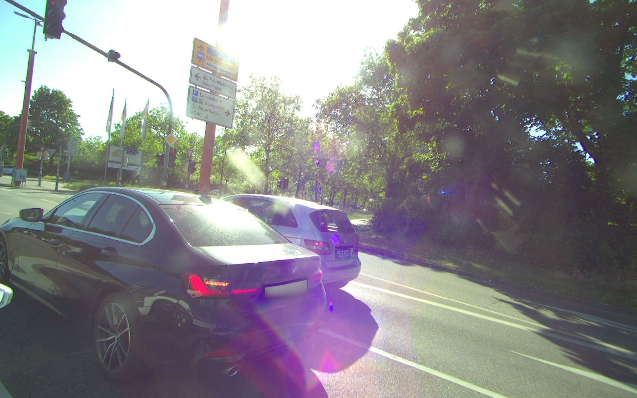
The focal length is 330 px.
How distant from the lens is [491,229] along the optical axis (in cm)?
1348

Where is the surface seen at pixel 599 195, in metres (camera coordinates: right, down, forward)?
(11.49, -0.51, 13.47)

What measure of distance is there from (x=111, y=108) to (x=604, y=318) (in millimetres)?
39523

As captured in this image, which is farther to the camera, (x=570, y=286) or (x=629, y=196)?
(x=629, y=196)

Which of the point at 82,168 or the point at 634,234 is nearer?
the point at 634,234

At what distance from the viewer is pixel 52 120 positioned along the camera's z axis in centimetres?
5388

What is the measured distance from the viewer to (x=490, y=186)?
634 inches

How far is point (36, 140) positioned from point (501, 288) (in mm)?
64427

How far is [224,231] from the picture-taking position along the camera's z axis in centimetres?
287

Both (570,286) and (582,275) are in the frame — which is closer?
(570,286)

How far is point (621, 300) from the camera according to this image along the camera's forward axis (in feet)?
27.8

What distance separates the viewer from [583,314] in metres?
7.28

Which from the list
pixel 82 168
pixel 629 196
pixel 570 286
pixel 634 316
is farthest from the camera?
pixel 82 168

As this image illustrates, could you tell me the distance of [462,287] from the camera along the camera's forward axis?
8525mm

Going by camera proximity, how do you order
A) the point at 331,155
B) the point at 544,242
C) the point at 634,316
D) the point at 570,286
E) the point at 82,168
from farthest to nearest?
1. the point at 82,168
2. the point at 331,155
3. the point at 544,242
4. the point at 570,286
5. the point at 634,316

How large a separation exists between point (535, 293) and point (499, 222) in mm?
4803

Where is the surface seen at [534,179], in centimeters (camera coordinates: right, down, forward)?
(986, -125, 1505)

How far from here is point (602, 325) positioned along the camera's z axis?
21.4ft

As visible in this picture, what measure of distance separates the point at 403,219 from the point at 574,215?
6.79 meters

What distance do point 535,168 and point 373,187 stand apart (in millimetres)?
63363

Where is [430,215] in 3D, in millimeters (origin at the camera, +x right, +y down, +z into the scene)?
(5397, 333, 15954)

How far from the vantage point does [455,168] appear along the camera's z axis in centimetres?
1275

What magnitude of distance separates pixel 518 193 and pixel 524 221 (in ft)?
10.7
